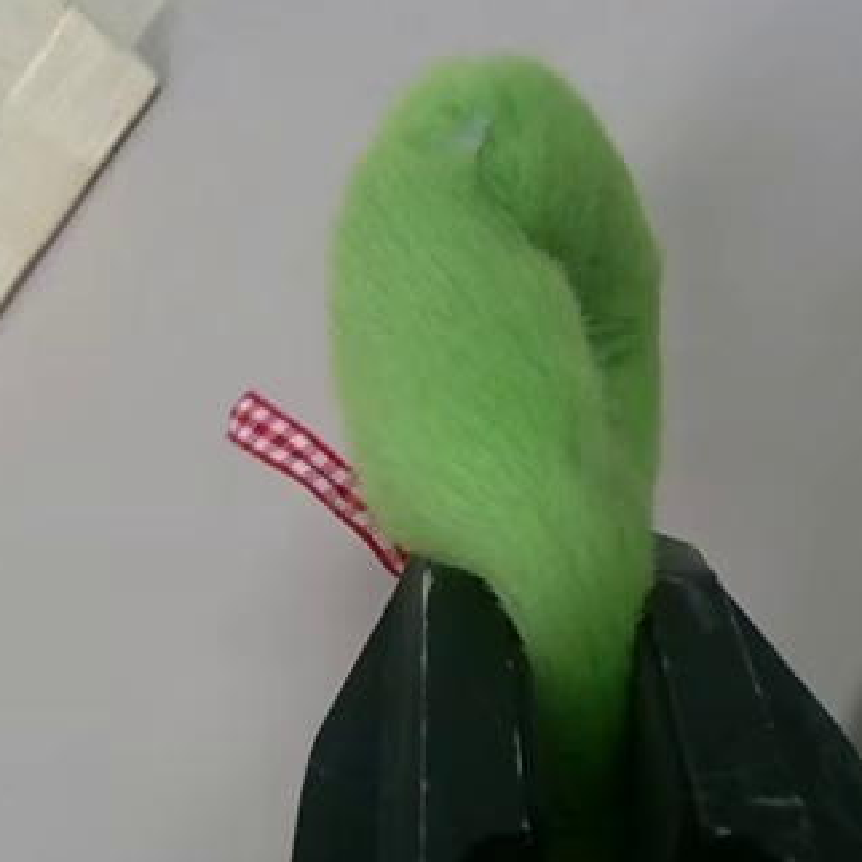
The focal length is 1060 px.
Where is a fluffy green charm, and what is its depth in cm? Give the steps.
Location: (496, 263)
Edge pixels: (362, 485), (654, 485)
Span in the image = 654 - 362 = 292 px
True span ≈ 2.2 cm
Depth = focal length * true span / span in the image = 1060 * 2.2 / 292 = 8.0 cm
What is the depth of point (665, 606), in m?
0.07
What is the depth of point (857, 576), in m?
0.14
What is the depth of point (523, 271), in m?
0.08
